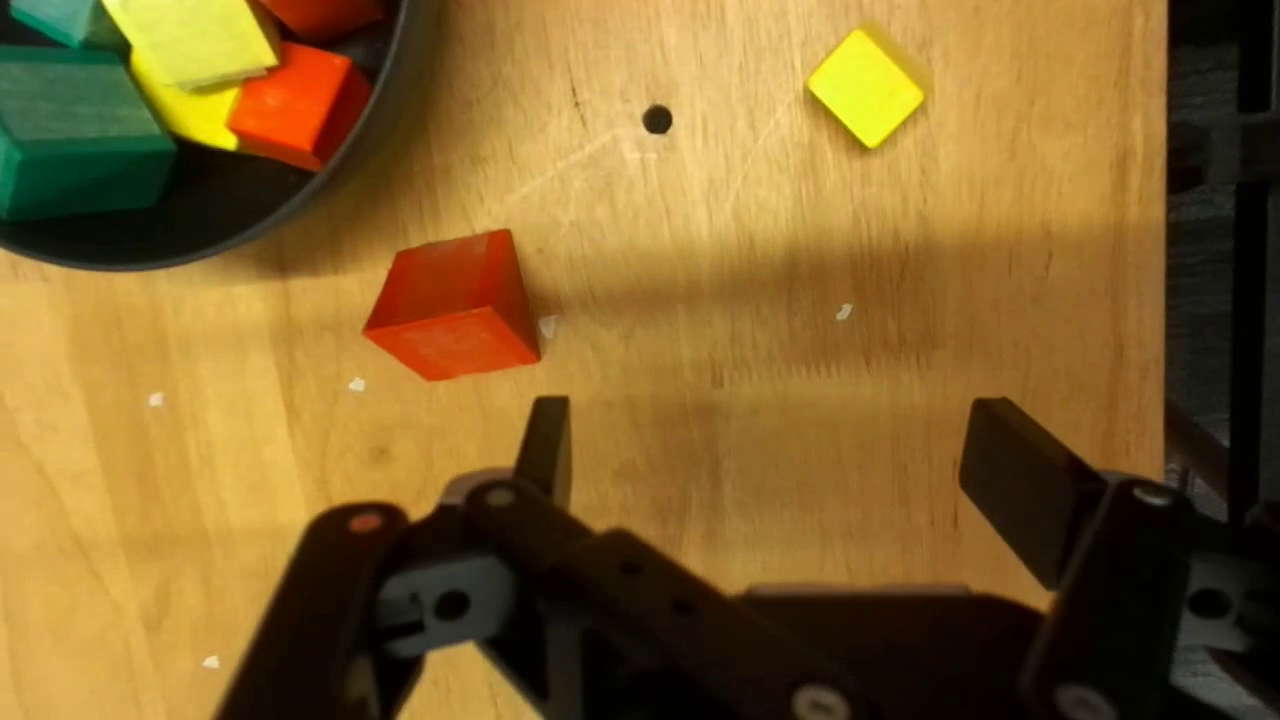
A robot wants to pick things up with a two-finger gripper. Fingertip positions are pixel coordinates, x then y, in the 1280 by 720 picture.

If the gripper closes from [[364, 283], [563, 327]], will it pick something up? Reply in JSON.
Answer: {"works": false, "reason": "blocked"}

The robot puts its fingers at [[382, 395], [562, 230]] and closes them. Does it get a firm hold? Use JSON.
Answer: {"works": true}

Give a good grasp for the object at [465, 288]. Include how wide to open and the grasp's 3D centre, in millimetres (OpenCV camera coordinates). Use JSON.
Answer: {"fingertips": [[353, 341], [578, 275]], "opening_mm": 80, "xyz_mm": [-59, -18, 240]}

